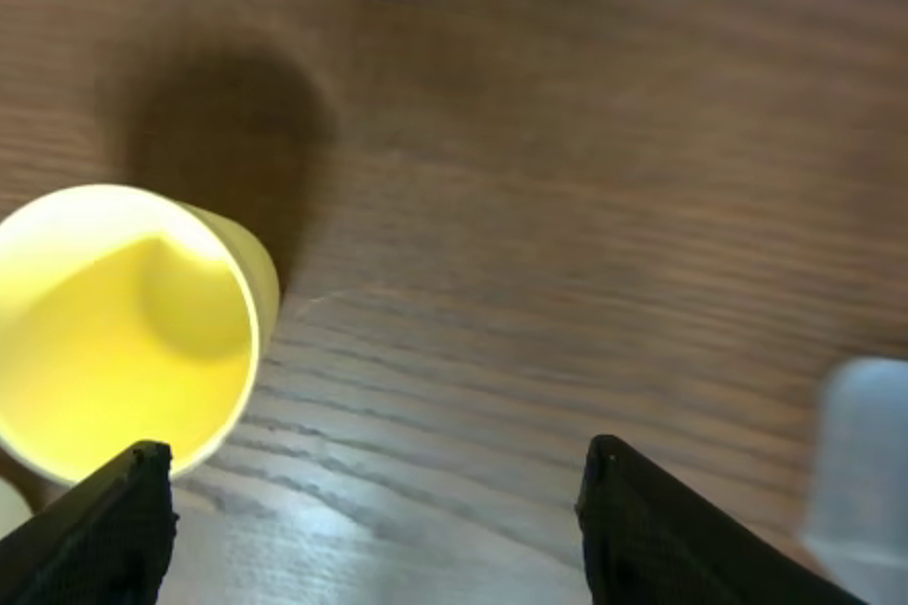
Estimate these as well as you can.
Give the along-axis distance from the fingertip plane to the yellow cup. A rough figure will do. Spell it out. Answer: one hundred thirty-one millimetres
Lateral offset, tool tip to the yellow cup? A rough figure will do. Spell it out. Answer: left: eighty-six millimetres
